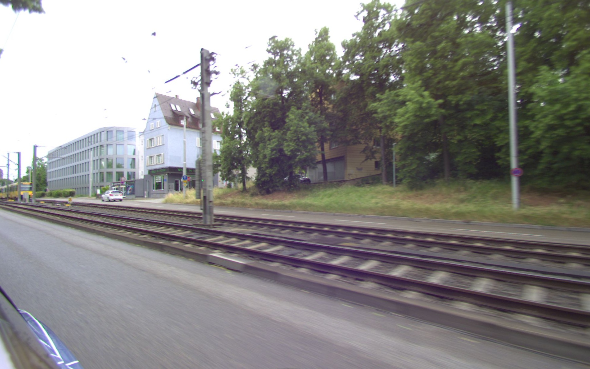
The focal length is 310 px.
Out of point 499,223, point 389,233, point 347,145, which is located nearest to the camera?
point 389,233

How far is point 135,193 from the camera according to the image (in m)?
57.2

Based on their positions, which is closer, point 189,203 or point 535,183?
point 535,183

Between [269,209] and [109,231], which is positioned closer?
[109,231]

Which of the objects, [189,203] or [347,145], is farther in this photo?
[189,203]

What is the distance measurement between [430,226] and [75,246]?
13.4 metres

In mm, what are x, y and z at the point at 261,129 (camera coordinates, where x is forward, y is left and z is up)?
(29935, 2830, 5109)

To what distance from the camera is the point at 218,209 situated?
28054 mm

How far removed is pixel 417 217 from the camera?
17175 millimetres

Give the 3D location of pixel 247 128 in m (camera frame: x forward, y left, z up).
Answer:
(36.17, 5.10, 6.30)

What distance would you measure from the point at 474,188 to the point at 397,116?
6.49m

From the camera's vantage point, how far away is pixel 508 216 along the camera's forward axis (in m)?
14.5

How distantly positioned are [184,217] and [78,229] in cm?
542

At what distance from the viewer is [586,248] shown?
7124 millimetres

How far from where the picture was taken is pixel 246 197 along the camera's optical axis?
3015cm

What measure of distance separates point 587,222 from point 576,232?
1.29m

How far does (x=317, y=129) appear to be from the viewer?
28.4 m

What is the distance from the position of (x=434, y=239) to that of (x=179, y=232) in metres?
8.60

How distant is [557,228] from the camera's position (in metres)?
13.0

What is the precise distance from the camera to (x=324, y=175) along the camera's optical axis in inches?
1537

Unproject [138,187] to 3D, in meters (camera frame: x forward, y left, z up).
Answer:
(56.52, 28.07, -0.65)

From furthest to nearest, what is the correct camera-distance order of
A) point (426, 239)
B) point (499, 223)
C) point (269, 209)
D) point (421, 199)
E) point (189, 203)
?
point (189, 203), point (269, 209), point (421, 199), point (499, 223), point (426, 239)

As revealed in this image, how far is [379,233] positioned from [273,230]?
149 inches
